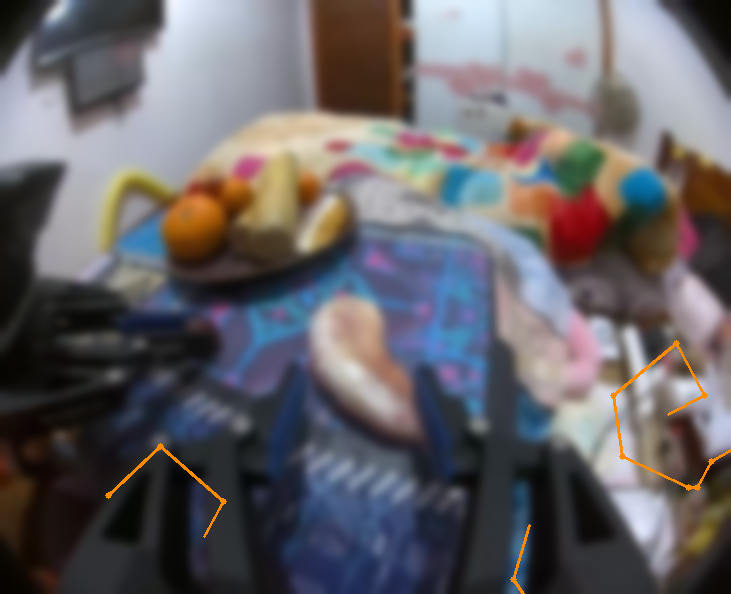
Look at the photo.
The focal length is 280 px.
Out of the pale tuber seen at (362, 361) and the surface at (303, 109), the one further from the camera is the surface at (303, 109).
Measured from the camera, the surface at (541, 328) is 34.6 cm away.
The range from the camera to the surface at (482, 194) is 45.3 cm.
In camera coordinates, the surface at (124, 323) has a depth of 11.9 cm.
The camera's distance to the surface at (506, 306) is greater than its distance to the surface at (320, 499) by 9.5 cm.
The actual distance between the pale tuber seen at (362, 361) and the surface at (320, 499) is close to 6.8 cm.
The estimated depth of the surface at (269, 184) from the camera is 20.5 cm.
